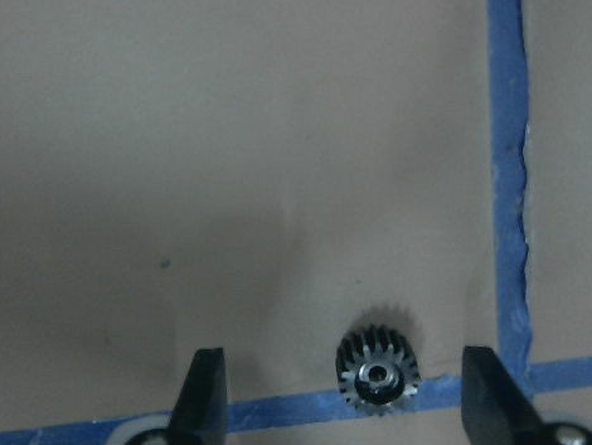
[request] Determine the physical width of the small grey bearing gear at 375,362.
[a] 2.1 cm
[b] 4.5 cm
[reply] [a] 2.1 cm
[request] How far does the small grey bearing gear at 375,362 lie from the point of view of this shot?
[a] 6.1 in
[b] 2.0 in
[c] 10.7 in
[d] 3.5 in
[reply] [a] 6.1 in
